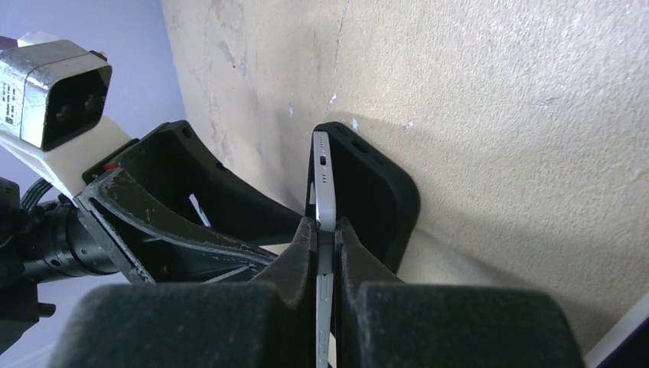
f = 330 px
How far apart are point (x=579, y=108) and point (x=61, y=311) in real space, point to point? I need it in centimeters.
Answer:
80
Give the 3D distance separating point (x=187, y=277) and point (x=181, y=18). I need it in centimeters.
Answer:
36
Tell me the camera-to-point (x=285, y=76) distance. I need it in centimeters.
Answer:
22
